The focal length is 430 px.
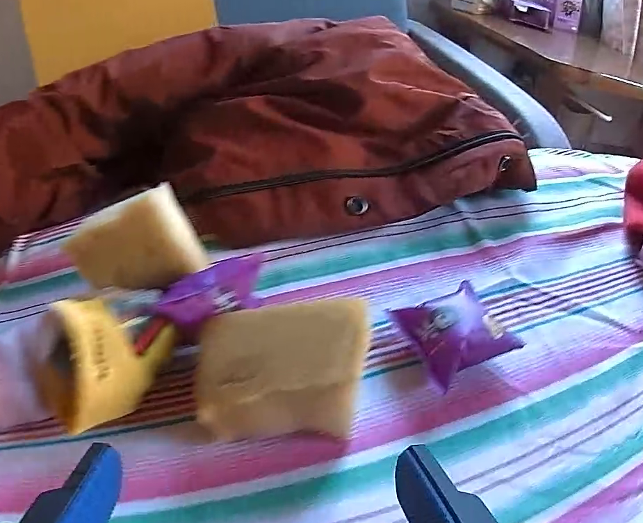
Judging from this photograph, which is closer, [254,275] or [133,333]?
[133,333]

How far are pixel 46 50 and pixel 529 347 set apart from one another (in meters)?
0.91

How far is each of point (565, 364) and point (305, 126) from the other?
9.23 inches

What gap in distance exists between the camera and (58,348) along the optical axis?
0.17m

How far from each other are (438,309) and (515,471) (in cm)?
9.4

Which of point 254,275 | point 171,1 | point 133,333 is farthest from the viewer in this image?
point 171,1

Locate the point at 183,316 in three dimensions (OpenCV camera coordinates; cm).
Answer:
(-6.4, 2.5, 19.2)

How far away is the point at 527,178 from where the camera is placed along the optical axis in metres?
0.32

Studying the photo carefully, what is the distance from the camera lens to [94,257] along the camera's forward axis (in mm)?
196

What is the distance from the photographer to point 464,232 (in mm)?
305

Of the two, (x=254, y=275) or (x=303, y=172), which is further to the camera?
(x=303, y=172)

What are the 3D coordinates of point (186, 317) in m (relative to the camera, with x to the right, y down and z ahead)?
(-0.063, 0.026, 0.193)

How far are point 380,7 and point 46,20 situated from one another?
2.119 feet

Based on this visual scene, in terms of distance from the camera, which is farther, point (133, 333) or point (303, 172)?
point (303, 172)

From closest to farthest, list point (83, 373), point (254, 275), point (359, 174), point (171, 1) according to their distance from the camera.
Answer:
point (83, 373)
point (254, 275)
point (359, 174)
point (171, 1)

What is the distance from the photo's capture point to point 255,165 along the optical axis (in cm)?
29.0

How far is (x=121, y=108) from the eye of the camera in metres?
0.29

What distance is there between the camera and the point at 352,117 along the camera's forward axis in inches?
11.85

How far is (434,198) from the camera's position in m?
0.30

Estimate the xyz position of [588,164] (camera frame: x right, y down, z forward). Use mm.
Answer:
(297, -118, 401)

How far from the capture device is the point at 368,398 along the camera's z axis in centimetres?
21.3

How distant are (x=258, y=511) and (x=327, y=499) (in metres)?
0.03

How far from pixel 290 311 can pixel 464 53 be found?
0.69 m
